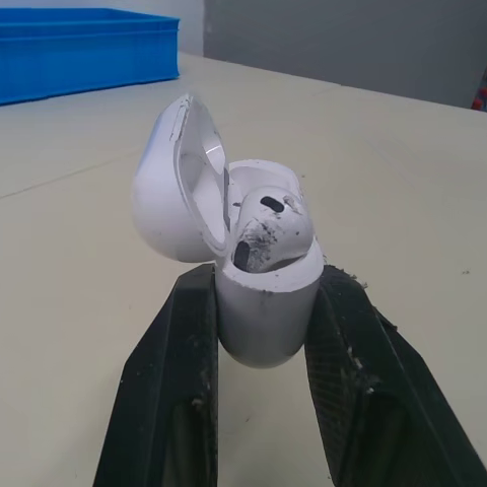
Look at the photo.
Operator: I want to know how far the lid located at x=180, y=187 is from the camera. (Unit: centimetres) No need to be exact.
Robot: about 7 cm
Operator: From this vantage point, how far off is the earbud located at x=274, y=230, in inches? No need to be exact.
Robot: about 3 in
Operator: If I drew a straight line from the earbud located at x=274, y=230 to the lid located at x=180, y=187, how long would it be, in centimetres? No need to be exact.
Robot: about 2 cm
